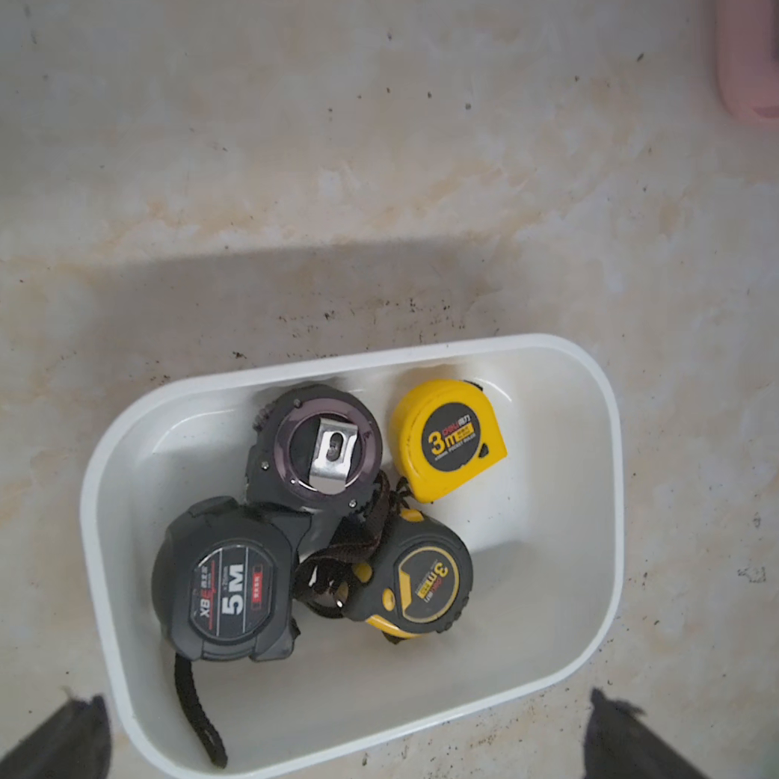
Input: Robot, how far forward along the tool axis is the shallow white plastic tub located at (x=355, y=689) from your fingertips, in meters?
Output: 0.102 meters ahead.
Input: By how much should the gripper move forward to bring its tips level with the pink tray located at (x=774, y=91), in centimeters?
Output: 29.9 centimeters forward.
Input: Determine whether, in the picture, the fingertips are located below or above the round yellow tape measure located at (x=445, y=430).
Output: The fingertips appear below the round yellow tape measure located at (x=445, y=430) in the picture.
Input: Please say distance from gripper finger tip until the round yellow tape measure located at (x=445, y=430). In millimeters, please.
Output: Estimated at 176 millimeters.
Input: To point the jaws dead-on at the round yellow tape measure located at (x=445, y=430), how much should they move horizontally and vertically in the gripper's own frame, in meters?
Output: Go 0.061 meters right and 0.026 meters down.
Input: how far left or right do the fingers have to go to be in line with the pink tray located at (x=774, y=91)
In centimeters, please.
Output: 27.4 centimeters right, roughly.
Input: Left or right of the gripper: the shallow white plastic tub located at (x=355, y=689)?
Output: From what I can see, right.
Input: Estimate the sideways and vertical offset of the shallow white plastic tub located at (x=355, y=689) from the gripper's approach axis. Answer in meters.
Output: It's 0.014 meters right and 0.125 meters down.
